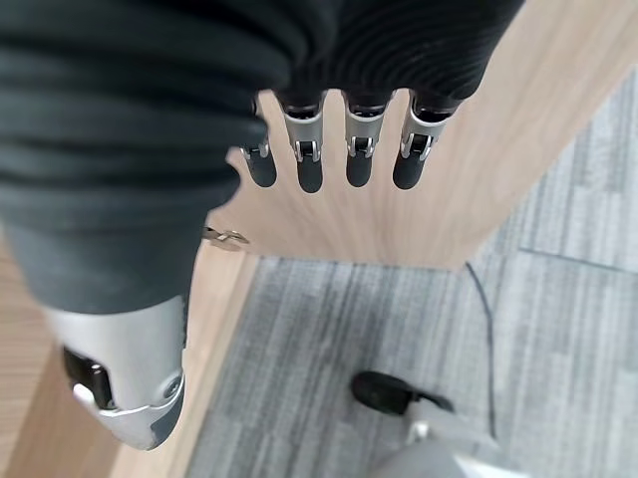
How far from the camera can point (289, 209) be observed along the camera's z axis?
17.19 inches

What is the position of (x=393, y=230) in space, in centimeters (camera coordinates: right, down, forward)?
(12.9, -3.4, 45.1)

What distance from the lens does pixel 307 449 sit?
604mm

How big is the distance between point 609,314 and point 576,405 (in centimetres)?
17.4

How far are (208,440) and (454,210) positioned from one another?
0.63 m

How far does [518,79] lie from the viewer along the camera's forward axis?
17.5 cm

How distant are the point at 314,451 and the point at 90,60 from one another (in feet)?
2.27

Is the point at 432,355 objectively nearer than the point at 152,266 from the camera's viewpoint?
No

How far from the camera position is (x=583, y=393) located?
0.54 m

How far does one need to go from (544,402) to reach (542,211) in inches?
13.96

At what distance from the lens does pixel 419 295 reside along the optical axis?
24.85 inches

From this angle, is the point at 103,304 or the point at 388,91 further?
the point at 388,91

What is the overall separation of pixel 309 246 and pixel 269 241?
7.7 cm

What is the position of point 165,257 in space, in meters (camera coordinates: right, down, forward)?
(-0.029, 0.001, 0.067)

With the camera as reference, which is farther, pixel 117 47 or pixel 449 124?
pixel 449 124

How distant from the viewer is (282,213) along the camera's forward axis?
1.489 feet

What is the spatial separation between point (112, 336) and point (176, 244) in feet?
0.08

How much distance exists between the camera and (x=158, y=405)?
9.4cm

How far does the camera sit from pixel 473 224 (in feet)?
1.25

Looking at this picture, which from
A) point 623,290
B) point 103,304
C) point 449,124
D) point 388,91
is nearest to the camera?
point 103,304

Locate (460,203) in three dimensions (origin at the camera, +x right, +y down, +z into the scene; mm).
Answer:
(166, -53, 335)

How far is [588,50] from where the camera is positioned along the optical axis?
0.493ft

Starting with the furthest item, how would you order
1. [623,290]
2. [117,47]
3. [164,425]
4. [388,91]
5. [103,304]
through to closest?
[623,290]
[164,425]
[388,91]
[103,304]
[117,47]
